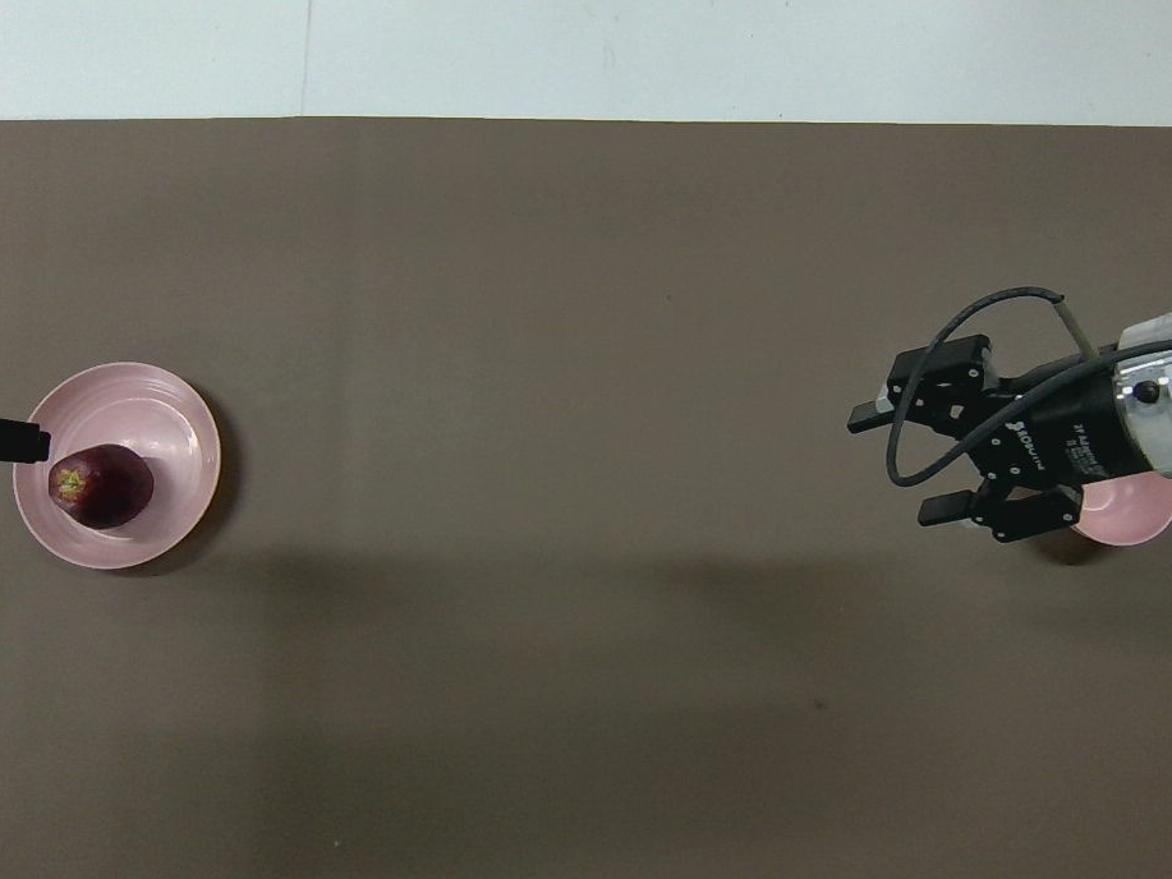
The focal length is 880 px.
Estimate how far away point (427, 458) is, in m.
0.882
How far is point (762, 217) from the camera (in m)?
0.923
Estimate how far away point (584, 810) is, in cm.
82.9
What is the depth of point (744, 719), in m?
0.849
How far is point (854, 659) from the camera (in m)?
0.855
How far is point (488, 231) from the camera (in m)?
0.916
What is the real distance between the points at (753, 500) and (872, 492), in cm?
11.9
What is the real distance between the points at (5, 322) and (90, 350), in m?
0.097
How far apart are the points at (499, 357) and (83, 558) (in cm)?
44.2
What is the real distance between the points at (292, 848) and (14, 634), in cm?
34.3
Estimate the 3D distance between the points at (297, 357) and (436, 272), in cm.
16.4
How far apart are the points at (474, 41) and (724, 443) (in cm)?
51.2
